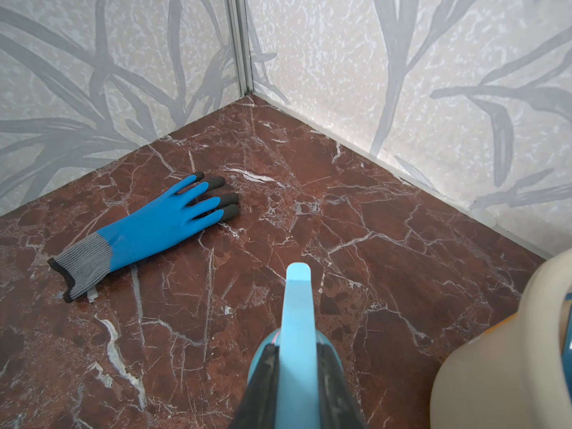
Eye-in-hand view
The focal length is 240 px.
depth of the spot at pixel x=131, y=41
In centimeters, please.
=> The depth is 45.8 cm.
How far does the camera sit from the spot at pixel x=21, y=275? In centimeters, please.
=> The depth is 33.8 cm.
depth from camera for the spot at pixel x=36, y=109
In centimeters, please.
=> Estimated at 41.8 cm.
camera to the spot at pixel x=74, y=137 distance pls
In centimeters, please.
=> I'd estimate 47.2 cm.
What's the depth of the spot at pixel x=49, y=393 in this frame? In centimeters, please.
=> The depth is 25.9 cm.
